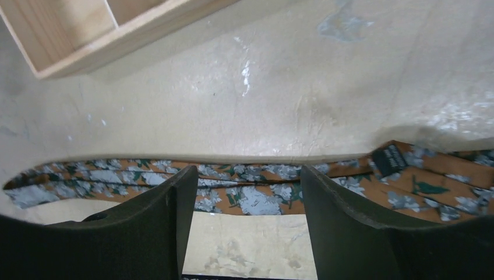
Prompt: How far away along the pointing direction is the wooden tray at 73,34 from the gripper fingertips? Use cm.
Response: 16.5 cm

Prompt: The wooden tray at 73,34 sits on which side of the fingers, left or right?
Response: left

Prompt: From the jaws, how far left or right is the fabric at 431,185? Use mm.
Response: right: 120 mm

